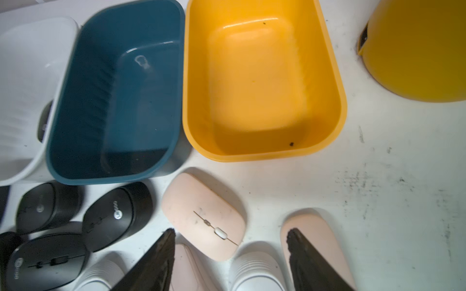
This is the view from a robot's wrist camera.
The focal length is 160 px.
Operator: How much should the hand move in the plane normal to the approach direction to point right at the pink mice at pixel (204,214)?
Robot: Left 3.2 centimeters; down 6.1 centimeters
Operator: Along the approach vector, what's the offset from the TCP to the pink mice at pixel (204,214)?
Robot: 6.9 centimeters
